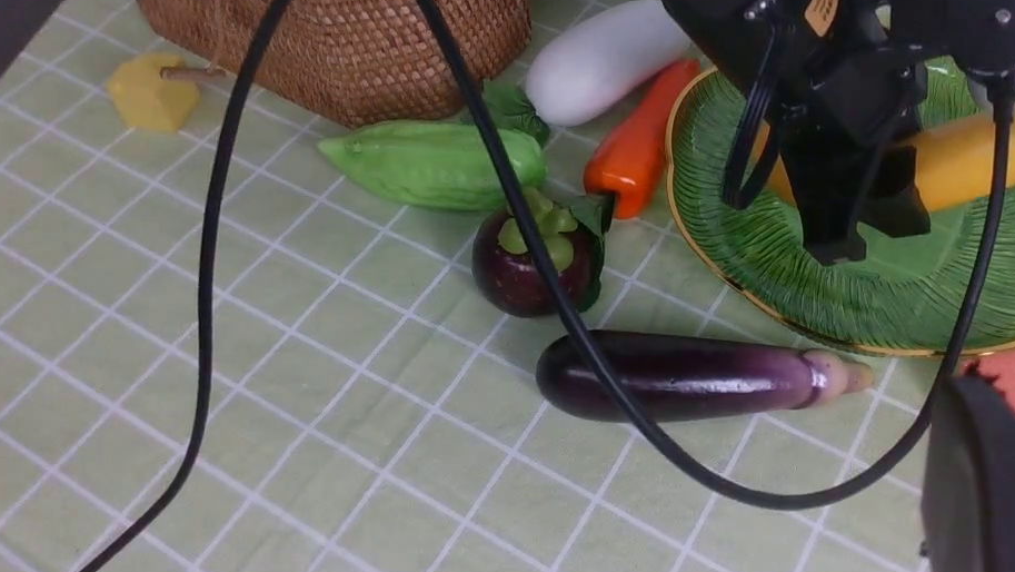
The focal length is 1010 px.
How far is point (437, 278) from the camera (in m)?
0.562
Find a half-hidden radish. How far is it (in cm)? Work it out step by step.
Position in the image: (599, 60)
Opposite edges: (575, 24), (626, 95)
Size in pixels = √((626 − 575)² + (95 − 24)²) = 87 px
Physical size ≈ 5.3 cm
Distance from the camera = focal length × physical size / size in pixels = 1010 × 5.3 / 87 = 61.5 cm
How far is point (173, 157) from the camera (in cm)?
62.9
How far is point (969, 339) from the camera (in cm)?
50.7
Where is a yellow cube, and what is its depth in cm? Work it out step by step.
Position in the image: (148, 94)
Opposite edges: (137, 58), (174, 131)
Size in pixels = √((174 − 137)² + (131 − 58)²) = 82 px
Physical size ≈ 5.0 cm
Distance from the camera = focal length × physical size / size in pixels = 1010 × 5.0 / 82 = 61.6 cm
